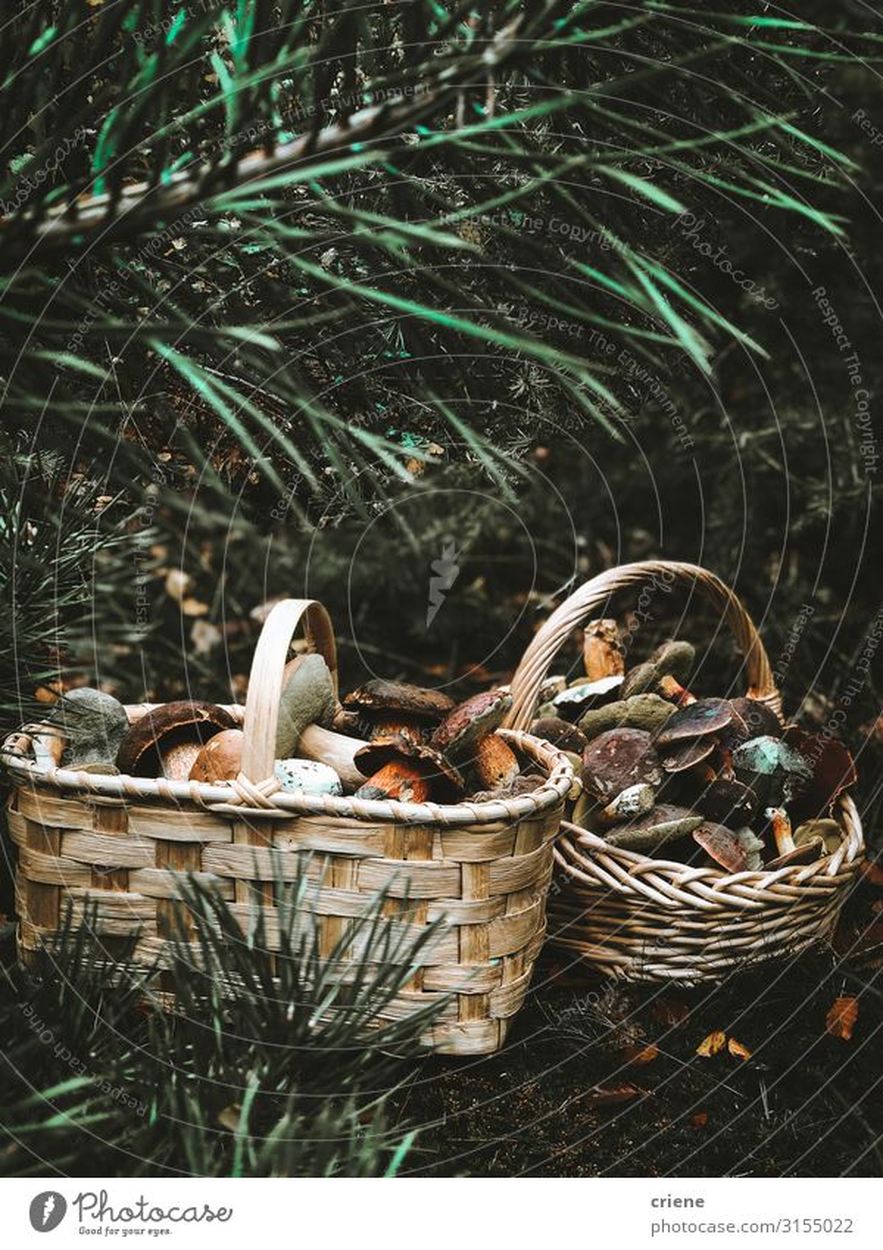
- How far from the camera would you say the mushroom cap at pixel <167, 731> is? Report lengths in m.
= 1.26
- So how far away from us is the mushroom at pixel <314, 719> in this picture? Report lengths in m.
= 1.29
- Which lies at the greater depth: the basket rim at pixel <708, 875> or pixel <398, 357>?
= basket rim at pixel <708, 875>
- Less than 3 metres between the lens and the wicker basket at pixel <670, 894>? (yes/no)
= yes
- Which is closer to the camera if you compare the woven basket handle at pixel <601, 595> and pixel <777, 1053>?
= pixel <777, 1053>
- For this image, determine the depth of pixel <726, 897>. Report lengths in m.
= 1.22
